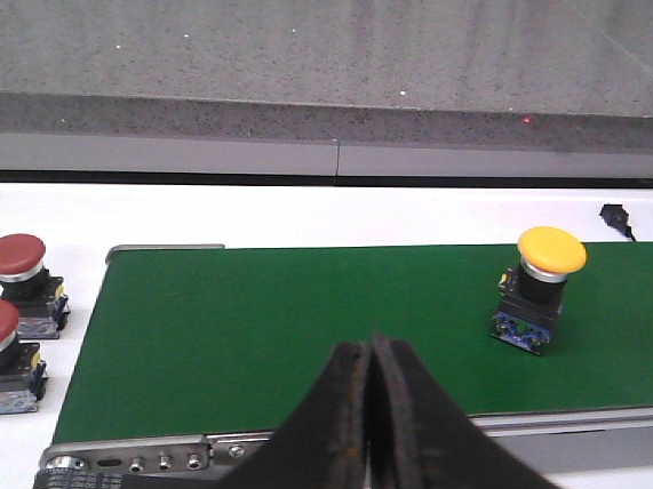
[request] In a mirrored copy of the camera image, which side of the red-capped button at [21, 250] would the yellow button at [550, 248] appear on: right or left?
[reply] left
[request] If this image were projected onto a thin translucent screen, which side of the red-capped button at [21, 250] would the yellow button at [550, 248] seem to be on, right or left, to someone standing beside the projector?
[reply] right
